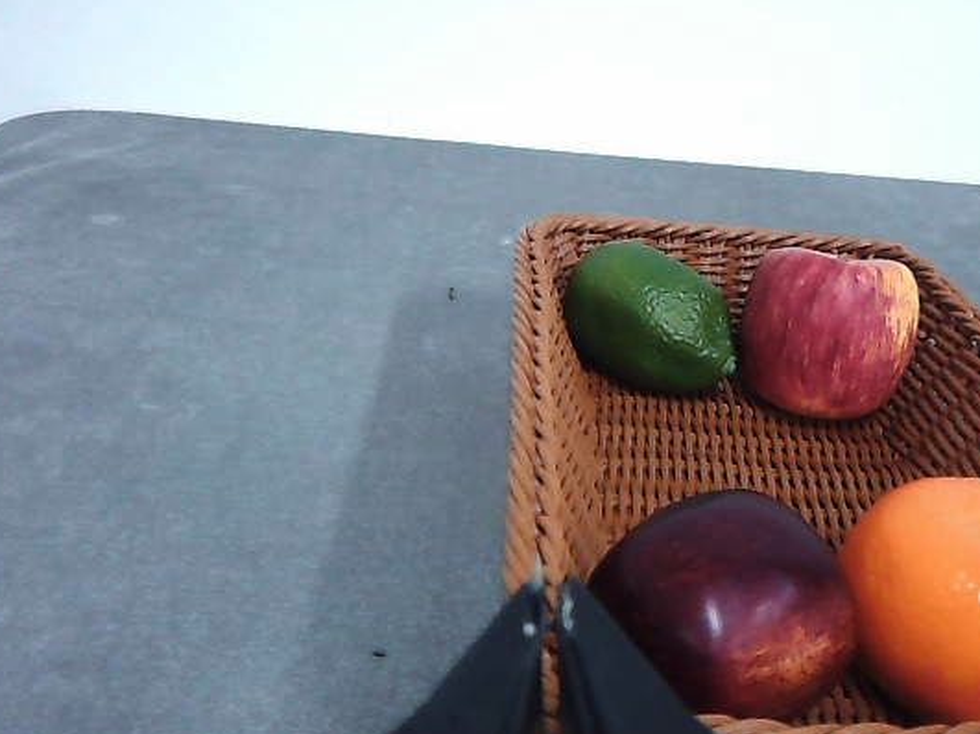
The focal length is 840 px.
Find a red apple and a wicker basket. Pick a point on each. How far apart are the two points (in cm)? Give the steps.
Red apple: pixel (827, 321), depth: about 33.0 cm
Wicker basket: pixel (602, 452), depth: about 33.2 cm
Offset in the image plane: about 10.2 cm
Depth offset = 33.2 - 33.0 = 0.2 cm
Straight-line distance = sqrt(offset in the image plane^2 + depth offset^2) = sqrt(10.2^2 + 0.2^2) = 10.2 cm
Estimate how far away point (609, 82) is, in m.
0.68
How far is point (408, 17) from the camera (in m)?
0.64
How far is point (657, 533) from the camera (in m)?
0.21
